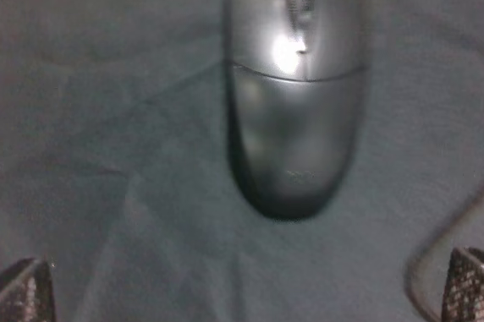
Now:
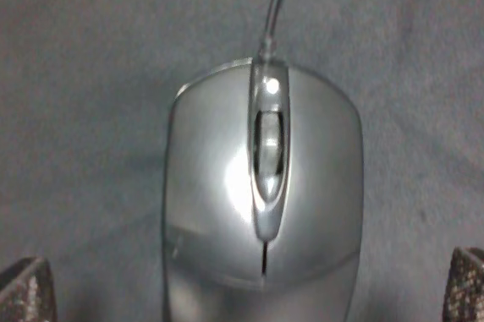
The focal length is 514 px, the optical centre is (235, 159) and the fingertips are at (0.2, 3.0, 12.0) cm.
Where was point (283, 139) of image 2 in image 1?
out of view
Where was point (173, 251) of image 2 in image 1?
[238, 66]
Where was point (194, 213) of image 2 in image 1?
[254, 39]
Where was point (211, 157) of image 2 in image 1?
[258, 3]
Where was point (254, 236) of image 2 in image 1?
[296, 51]
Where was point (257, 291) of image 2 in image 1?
[300, 86]
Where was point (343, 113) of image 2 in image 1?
out of view
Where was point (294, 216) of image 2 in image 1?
[325, 36]
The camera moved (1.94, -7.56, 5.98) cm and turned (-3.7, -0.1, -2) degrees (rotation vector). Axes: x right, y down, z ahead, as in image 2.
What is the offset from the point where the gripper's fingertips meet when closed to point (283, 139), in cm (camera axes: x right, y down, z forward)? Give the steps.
Same point in image 1: out of view, so can't triangulate
Depth by eye ≈ 14.2 cm
Right of the camera = (x - centre x) × depth / focal length = (283 - 235) × 14.2 / 514 = 1.3 cm
Down from the camera = (y - centre y) × depth / focal length = (139 - 159) × 14.2 / 514 = -0.6 cm
From the fingertips = (right, down, depth) - fingertips = (1.3, -0.6, 14.2) - (0.2, 3.0, 12.0) = (1.1, -3.6, 2.2) cm
Between the fingers? no
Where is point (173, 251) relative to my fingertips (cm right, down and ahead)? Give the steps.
Same point in image 1: (238, 66)
Lens distortion: small
Corrected for the turn = (238, 66) rotated by (3.7, 0.1, 2) degrees = (243, 31)
Disparity in y = 31 - 251 = -220 px
Pixels from centre = 31 - 159 = -128 px
Depth = (focal length × move down - pixels from centre × move ahead) / disparity = (514 × (-7.56) - (-128) × 5.98) / (-220) = (-3885.84 - (-765.44)) / (-220) = -3120.4 / (-220) = 14.2 cm
Right of the camera = (x - centre x) × depth / focal length = (173 - 235) × 14.2 / 514 = -1.7 cm
Down from the camera = (y - centre y) × depth / focal length = (251 - 159) × 14.2 / 514 = 2.5 cm
From the fingertips = (right, down, depth) - fingertips = (-1.7, 2.5, 14.2) - (0.2, 3.0, 12.0) = (-1.9, -0.5, 2.2) cm
Between the fingers? no
